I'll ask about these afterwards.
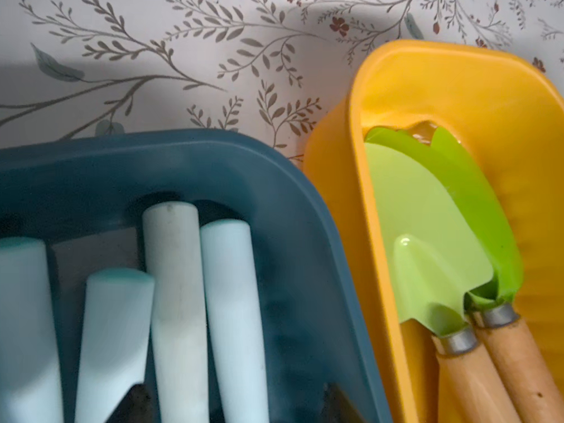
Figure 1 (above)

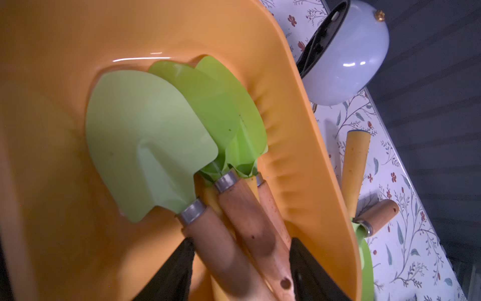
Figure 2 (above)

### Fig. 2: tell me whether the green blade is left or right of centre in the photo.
left

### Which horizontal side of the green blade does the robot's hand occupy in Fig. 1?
left

